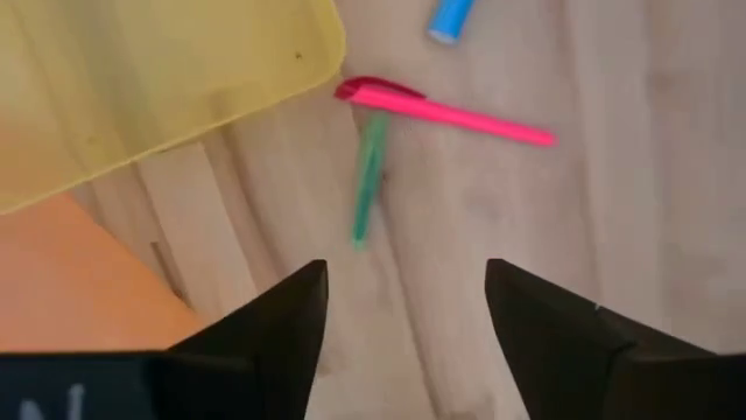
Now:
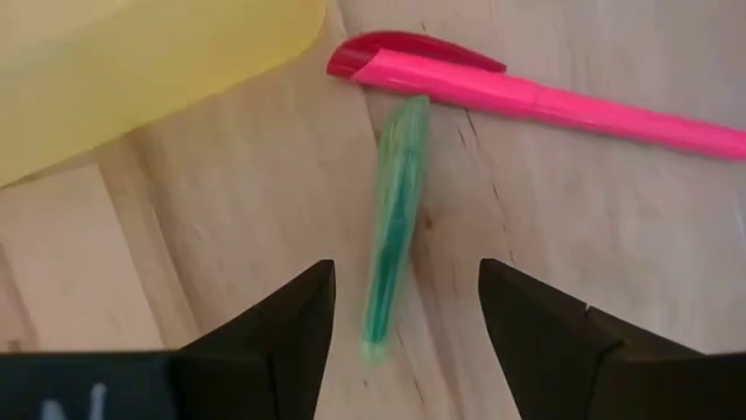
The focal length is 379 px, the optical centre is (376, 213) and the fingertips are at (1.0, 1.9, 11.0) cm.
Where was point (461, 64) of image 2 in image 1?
[403, 95]
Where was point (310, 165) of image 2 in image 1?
[322, 144]
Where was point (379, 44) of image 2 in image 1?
[361, 83]
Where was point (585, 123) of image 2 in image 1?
[469, 126]
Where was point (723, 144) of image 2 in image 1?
[539, 138]
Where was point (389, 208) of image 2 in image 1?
[364, 170]
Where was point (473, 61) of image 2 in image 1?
[410, 93]
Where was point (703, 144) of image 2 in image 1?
[529, 138]
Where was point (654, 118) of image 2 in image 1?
[504, 124]
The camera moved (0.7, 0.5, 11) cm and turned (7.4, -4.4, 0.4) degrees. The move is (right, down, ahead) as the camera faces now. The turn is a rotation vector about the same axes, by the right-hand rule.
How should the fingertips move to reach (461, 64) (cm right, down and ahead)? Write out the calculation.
Same point in image 1: (403, 95)
Lens distortion: small
Without the rotation = (403, 95) rotated by (-7.4, 4.4, -0.4) degrees = (431, 146)
Parallax in y = 146 - 64 = 82 px
Pixels from centre = 146 - 213 = -67 px
Depth = (focal length · move down - pixels from centre · move ahead) / parallax = (379 · 0.5 - (-67) · 11) / 82 = (189.5 - (-737)) / 82 = 926.5 / 82 = 11.3 cm
Right of the camera = (x - centre x) · depth / focal length = (461 - 376) · 11.3 / 379 = 2.5 cm
Down from the camera = (y - centre y) · depth / focal length = (64 - 213) · 11.3 / 379 = -4.4 cm
Offset = (right, down, depth) - fingertips = (2.5, -4.4, 11.3) - (1.0, 1.9, 11.0) = (1.5, -6.3, 0.3) cm
Is that point where the fingertips would close? no
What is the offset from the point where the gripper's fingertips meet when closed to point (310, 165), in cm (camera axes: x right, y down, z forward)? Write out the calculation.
Same point in image 1: (322, 144)
Lens distortion: small
Without the rotation = (322, 144) rotated by (-7.4, 4.4, -0.4) degrees = (352, 194)
Parallax in x = 352 - 310 = 42 px
Pixels from centre = 352 - 376 = -24 px
Depth = (focal length · move right - pixels from centre · move ahead) / parallax = (379 · 0.7 - (-24) · 11) / 42 = (265.3 - (-264)) / 42 = 529.3 / 42 = 12.6 cm
Right of the camera = (x - centre x) · depth / focal length = (310 - 376) · 12.6 / 379 = -2.2 cm
Down from the camera = (y - centre y) · depth / focal length = (165 - 213) · 12.6 / 379 = -1.6 cm
Offset = (right, down, depth) - fingertips = (-2.2, -1.6, 12.6) - (1.0, 1.9, 11.0) = (-3.2, -3.5, 1.6) cm
Is that point where the fingertips would close? no
